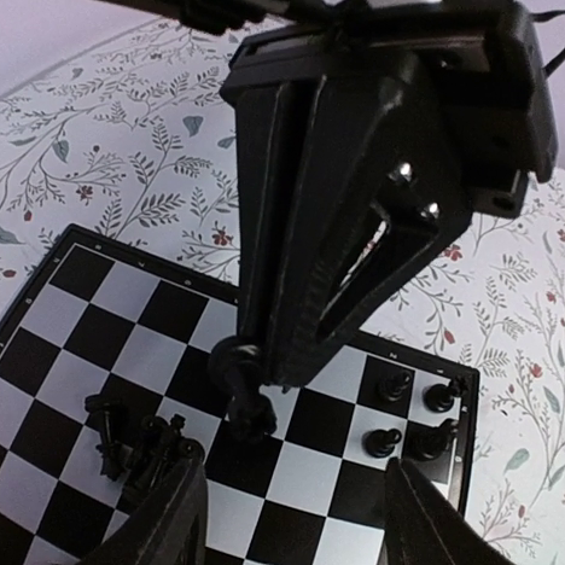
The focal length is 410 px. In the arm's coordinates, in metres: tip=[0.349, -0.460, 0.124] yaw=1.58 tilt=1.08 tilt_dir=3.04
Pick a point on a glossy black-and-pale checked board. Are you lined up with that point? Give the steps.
Glossy black-and-pale checked board: pixel (109, 318)
Spot straight below the gripper: (254, 501)
Gap right in the image ≈ -0.085 m
Gap up in the image ≈ 0.090 m
Image right, in the arm's axes = (cos(yaw), sin(yaw)) = (cos(1.58), sin(1.58)) = (-0.009, 1.000)
Image up, in the arm's axes = (-sin(yaw), cos(yaw)) = (-1.000, -0.009)
Move = gap right × image right + gap up × image up = -0.085 × (-0.009, 1.000) + 0.090 × (-1.000, -0.009) = (-0.089, -0.086) m
Target = tip + move = (0.349, -0.460) + (-0.089, -0.086) = (0.260, -0.546) m
Distance to move = √((-0.089)² + (-0.086)²) = 0.124 m
Lined up (within 0.02 m)? 0.124 ≥ 0.02, so no
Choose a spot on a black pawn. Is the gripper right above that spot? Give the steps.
Black pawn: pixel (379, 443)
Spot straight below the gripper: (254, 501)
Gap right in the image ≈ 0.062 m
Gap up in the image ≈ 0.028 m
Image right, in the arm's axes = (cos(yaw), sin(yaw)) = (cos(1.58), sin(1.58)) = (-0.009, 1.000)
Image up, in the arm's axes = (-sin(yaw), cos(yaw)) = (-1.000, -0.009)
Move = gap right × image right + gap up × image up = 0.062 × (-0.009, 1.000) + 0.028 × (-1.000, -0.009) = (-0.029, 0.062) m
Target = tip + move = (0.349, -0.460) + (-0.029, 0.062) = (0.320, -0.398) m
Distance to move = √((-0.029)² + 0.062²) = 0.068 m
Lined up (within 0.02 m)? 0.068 ≥ 0.02, so no
